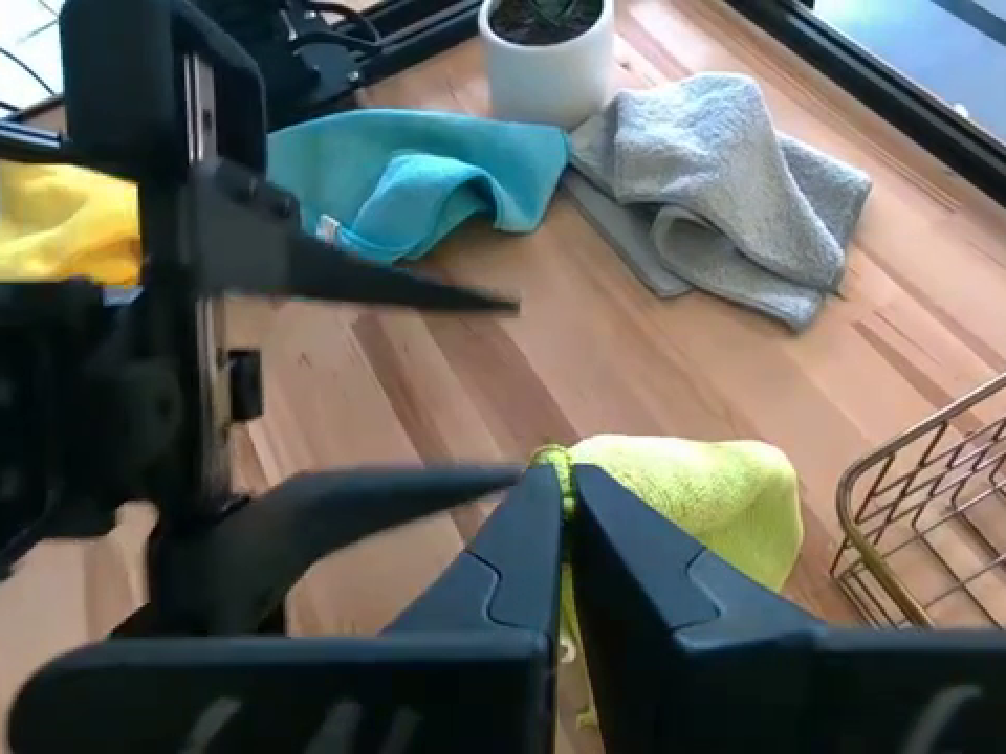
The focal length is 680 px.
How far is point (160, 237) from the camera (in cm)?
15.7
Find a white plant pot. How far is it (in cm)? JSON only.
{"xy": [545, 76], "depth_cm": 49.0}
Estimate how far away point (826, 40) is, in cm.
52.3
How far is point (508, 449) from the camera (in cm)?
40.5
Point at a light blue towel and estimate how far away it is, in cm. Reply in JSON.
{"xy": [392, 174], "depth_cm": 46.7}
